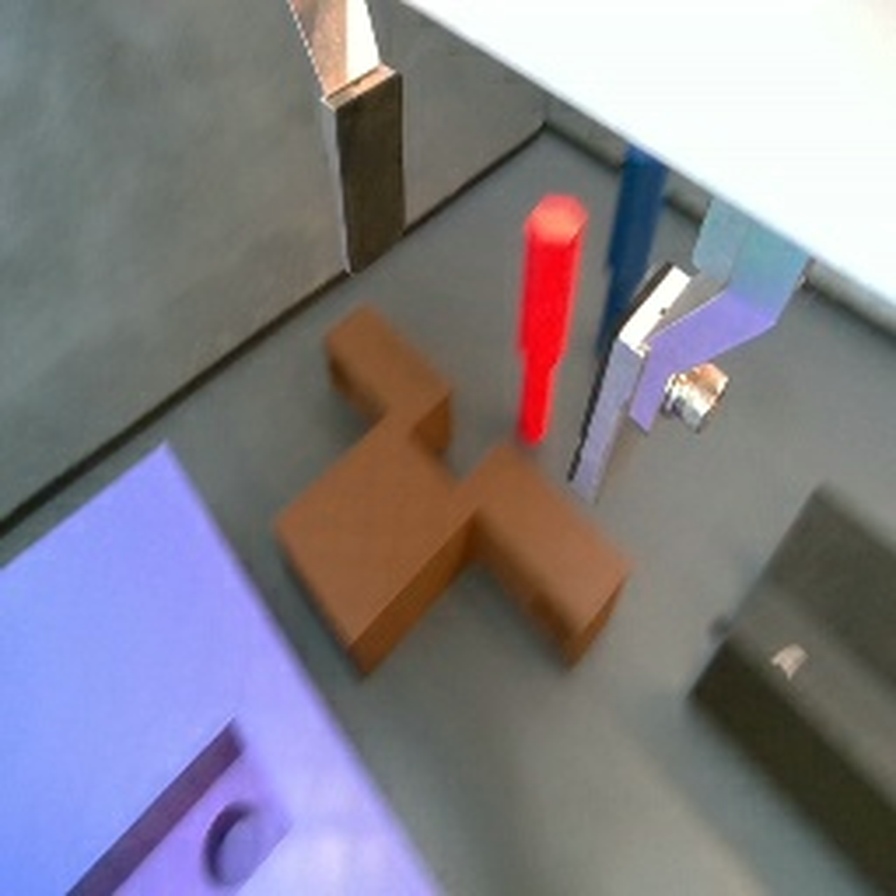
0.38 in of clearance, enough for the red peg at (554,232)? nope
